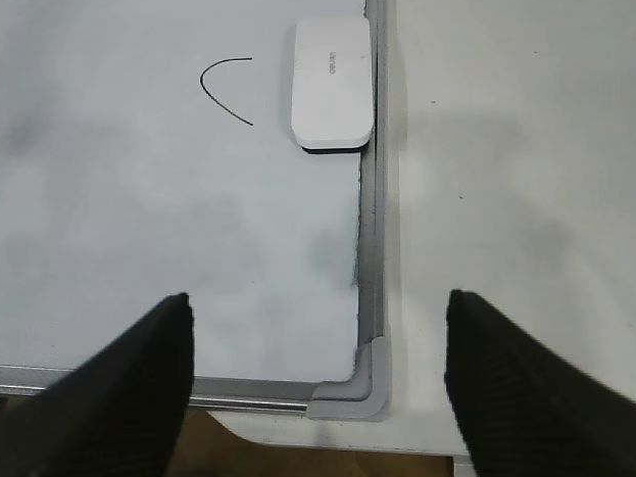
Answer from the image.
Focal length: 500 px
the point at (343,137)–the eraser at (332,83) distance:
5.2cm
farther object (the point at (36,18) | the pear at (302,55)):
pear not visible
